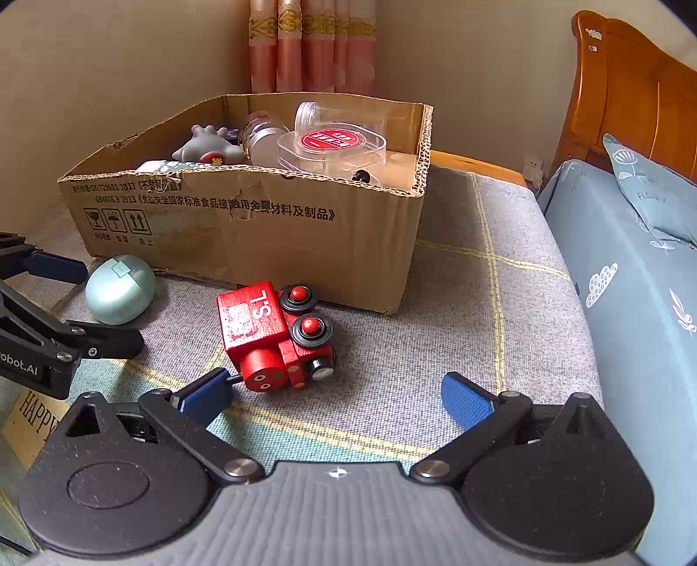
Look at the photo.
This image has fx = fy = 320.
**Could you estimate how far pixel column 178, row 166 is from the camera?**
198 mm

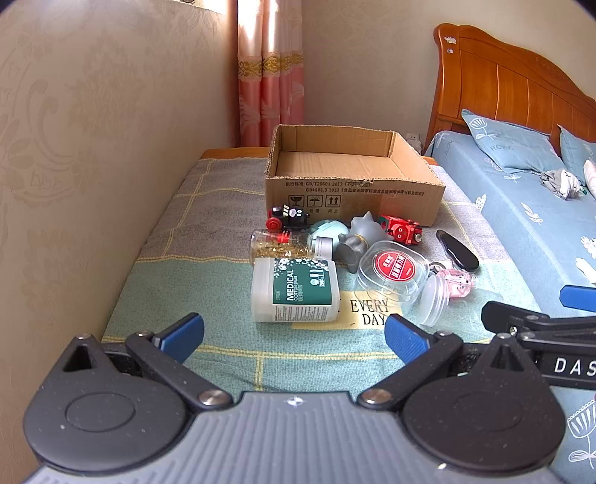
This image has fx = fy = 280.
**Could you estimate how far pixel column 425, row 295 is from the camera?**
259 mm

